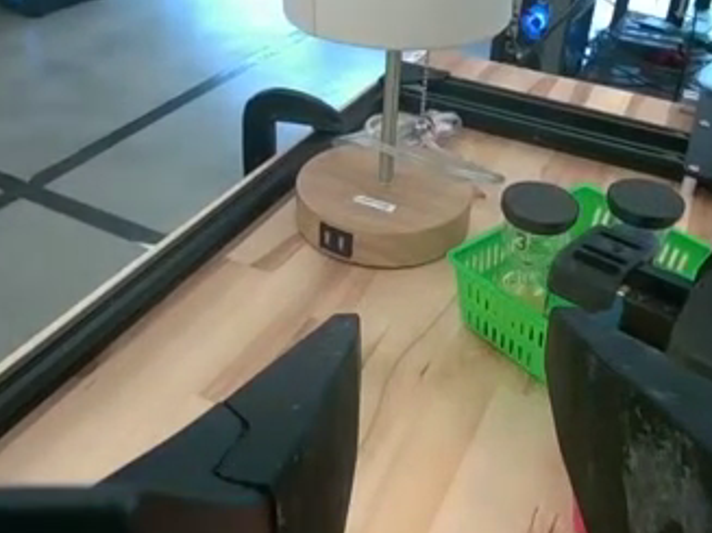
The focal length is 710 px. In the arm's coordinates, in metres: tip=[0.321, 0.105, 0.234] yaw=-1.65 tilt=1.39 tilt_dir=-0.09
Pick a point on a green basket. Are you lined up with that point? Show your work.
Green basket: at (504, 320)
Where the gripper would land if it went straight down: below the image
Error right in the image ≈ 0.066 m
Error up in the image ≈ 0.255 m
Image right, in the arm's axes = (cos(yaw), sin(yaw)) = (cos(-1.65), sin(-1.65)) = (-0.079, -0.997)
Image up, in the arm's axes = (-sin(yaw), cos(yaw)) = (0.997, -0.079)
Move = error right × image right + error up × image up = 0.066 × (-0.079, -0.997) + 0.255 × (0.997, -0.079) = (0.249, -0.086) m
Goal = tip + move = (0.321, 0.105) + (0.249, -0.086) = (0.570, 0.019) m
Distance to move = √(0.249² + (-0.086)²) = 0.263 m
Lined up (within 0.02 m)? 0.263 ≥ 0.02, so no
